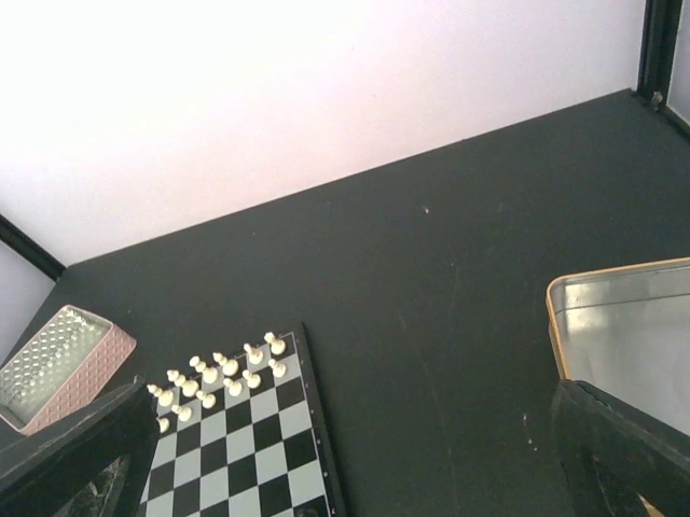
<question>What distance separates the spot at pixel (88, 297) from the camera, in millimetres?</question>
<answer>The camera is 800 millimetres from the spot at pixel (88, 297).</answer>
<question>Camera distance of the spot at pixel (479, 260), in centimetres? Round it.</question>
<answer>The depth is 50 centimetres.</answer>
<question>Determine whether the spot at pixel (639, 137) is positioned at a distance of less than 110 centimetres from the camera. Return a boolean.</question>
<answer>true</answer>
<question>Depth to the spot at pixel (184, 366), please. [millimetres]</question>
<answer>564 millimetres from the camera.</answer>
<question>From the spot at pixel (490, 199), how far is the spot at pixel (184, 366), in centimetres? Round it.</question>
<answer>About 46 centimetres.</answer>
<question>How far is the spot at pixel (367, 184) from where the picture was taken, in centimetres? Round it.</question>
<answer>Around 69 centimetres.</answer>
